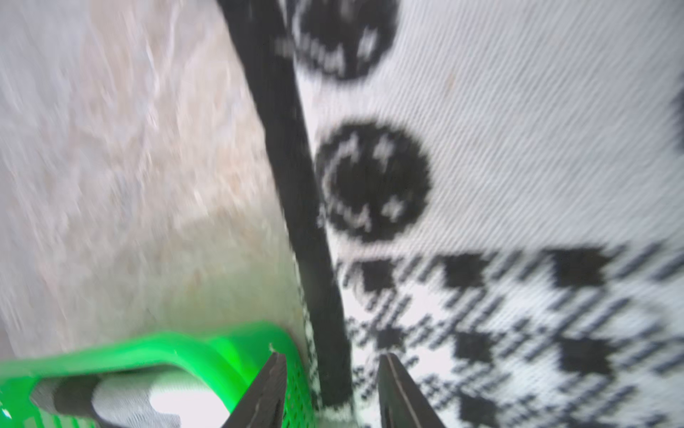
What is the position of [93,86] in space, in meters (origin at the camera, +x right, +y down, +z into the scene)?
(-0.286, -0.146, 0.282)

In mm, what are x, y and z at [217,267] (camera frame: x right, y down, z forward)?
(-120, 45, 244)

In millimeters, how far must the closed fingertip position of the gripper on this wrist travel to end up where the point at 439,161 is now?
104

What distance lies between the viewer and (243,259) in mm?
231

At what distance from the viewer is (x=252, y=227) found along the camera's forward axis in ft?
0.729

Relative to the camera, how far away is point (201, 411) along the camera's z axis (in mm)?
167

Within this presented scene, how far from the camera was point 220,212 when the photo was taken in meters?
0.234

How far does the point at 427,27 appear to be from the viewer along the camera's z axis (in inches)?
4.81

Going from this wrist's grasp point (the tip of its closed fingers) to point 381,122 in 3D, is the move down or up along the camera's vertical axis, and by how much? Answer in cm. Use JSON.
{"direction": "up", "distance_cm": 10.3}

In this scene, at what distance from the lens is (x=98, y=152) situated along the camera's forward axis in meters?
0.293

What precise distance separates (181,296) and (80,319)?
0.781 feet

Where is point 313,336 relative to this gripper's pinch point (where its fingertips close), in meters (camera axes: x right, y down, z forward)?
(-0.020, 0.044, 0.113)

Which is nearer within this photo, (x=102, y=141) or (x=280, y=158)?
(x=280, y=158)

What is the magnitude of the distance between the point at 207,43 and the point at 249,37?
51 mm

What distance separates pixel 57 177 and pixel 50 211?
0.056 metres

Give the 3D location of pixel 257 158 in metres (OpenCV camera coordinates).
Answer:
(-0.069, -0.050, 0.210)

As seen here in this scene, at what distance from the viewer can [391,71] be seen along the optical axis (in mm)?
132

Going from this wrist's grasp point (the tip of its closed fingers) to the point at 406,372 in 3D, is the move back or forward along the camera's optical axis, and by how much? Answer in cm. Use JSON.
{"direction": "back", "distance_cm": 2.0}

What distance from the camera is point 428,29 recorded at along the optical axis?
122mm

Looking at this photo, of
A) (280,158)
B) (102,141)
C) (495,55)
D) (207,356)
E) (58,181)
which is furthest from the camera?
(58,181)

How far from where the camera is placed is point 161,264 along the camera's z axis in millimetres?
276

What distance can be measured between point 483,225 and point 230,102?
0.217 m

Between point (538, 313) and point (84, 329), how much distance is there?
0.552 metres

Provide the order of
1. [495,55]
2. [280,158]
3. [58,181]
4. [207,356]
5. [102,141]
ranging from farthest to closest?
[58,181]
[102,141]
[280,158]
[207,356]
[495,55]

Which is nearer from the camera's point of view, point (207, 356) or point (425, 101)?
point (425, 101)

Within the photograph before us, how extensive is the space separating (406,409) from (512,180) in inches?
4.40

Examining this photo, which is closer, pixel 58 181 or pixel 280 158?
pixel 280 158
